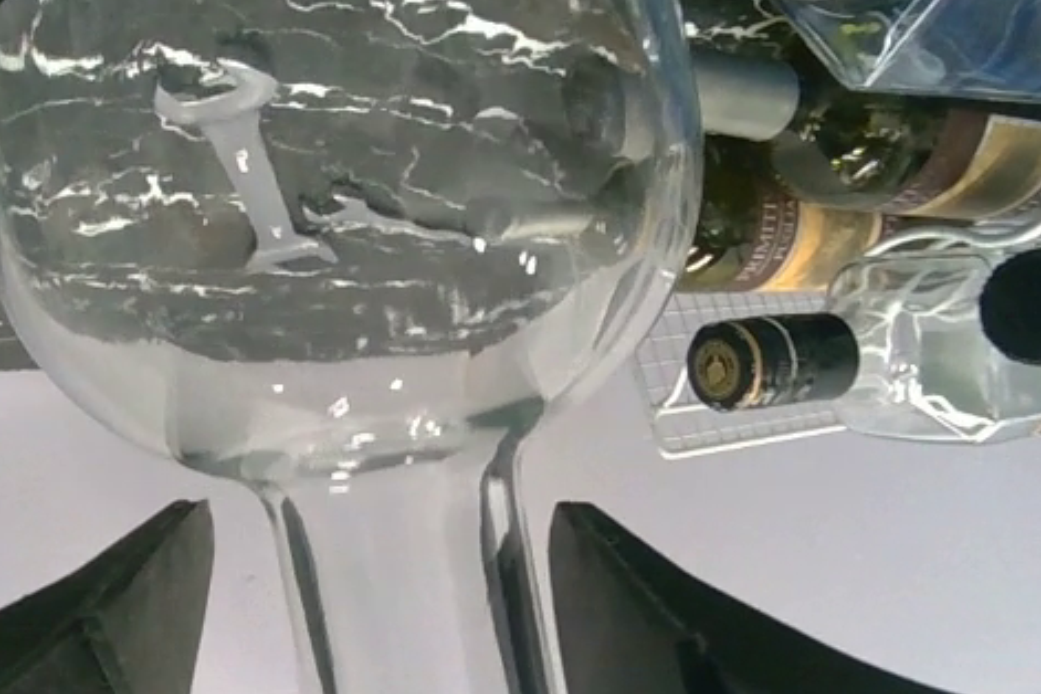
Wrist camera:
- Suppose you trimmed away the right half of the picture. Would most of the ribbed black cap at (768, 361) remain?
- No
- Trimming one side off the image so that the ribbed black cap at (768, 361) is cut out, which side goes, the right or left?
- Right
